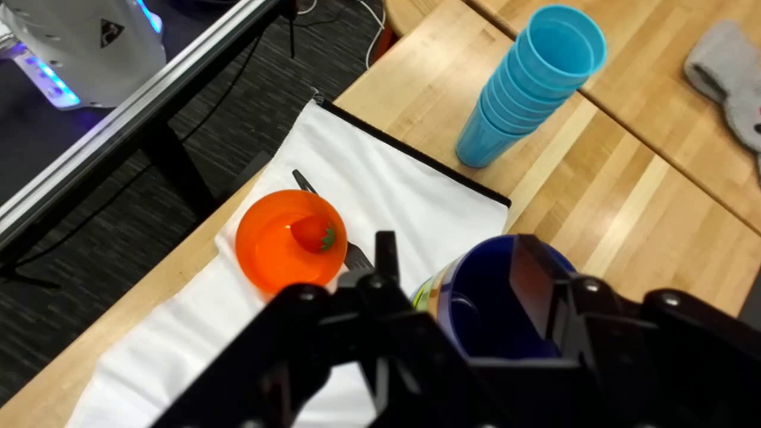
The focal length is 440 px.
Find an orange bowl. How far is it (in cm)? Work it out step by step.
Pixel: (267, 255)
Opposite edges: (234, 256), (344, 226)
Span in the image = √((344 - 234)² + (256 - 226)²) = 114 px
Real span ≈ 12.2 cm
Distance from the camera = focal length · real span / span in the image = 440 · 12.2 / 114 = 47.1 cm
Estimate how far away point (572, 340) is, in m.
0.115
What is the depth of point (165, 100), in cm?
58.3
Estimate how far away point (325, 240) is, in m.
0.486
